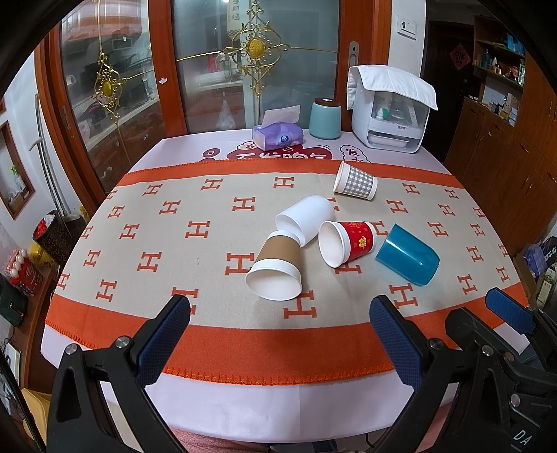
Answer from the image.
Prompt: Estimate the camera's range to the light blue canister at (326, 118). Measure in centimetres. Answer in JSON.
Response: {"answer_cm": 61}

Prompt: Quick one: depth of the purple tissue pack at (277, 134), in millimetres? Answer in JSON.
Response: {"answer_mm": 580}

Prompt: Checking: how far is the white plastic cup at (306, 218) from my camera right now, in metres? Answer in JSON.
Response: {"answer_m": 0.33}

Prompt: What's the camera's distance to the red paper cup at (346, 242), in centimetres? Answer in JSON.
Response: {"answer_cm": 29}

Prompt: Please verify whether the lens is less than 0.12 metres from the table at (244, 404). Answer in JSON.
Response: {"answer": false}

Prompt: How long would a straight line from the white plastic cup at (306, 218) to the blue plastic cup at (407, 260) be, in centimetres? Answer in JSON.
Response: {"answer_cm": 18}

